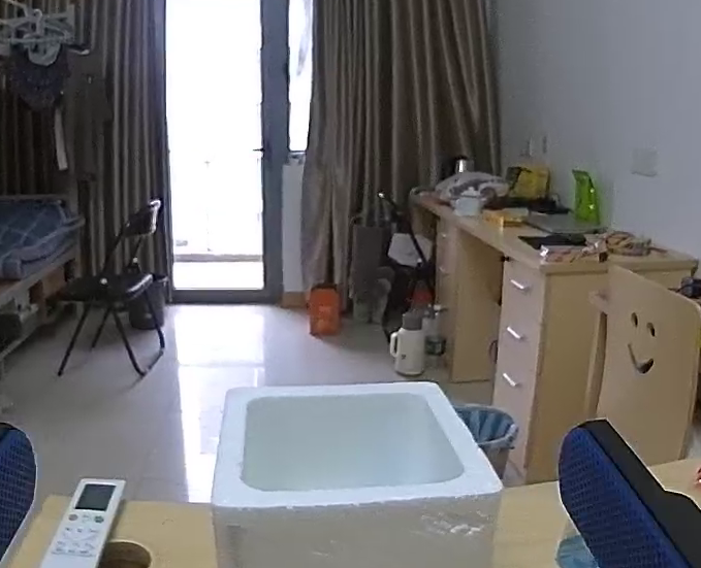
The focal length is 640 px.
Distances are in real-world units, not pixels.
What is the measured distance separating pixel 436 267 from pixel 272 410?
270.3 centimetres

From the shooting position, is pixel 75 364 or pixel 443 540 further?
pixel 75 364

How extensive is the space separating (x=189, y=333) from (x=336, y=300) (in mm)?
809

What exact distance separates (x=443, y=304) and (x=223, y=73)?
197.1 cm

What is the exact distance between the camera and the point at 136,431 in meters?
2.24

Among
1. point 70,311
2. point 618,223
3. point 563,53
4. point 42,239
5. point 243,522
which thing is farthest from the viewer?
point 70,311

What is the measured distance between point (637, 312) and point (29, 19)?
9.051 ft

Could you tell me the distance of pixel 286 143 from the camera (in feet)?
12.51

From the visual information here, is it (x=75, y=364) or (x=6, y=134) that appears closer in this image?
(x=75, y=364)

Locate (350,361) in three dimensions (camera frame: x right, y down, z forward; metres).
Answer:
(0.002, 0.373, 3.058)

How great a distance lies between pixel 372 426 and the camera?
0.51 m

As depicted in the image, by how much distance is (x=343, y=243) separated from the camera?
370.4cm

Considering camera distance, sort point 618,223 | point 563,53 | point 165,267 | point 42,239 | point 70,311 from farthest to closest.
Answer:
point 165,267 > point 70,311 > point 42,239 > point 563,53 > point 618,223

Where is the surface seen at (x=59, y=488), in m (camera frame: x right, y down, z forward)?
(-0.905, 0.664, 1.794)

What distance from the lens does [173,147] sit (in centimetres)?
374.9

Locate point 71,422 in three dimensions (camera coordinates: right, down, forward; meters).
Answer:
(-1.062, 0.550, 2.251)

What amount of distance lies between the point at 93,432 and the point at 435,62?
2778mm

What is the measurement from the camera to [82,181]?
11.278 ft

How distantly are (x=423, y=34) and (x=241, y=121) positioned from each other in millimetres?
1234

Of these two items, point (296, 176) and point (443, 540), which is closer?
point (443, 540)

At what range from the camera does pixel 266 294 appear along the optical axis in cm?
397.0

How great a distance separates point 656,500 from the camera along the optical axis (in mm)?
87

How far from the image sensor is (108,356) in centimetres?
296.3
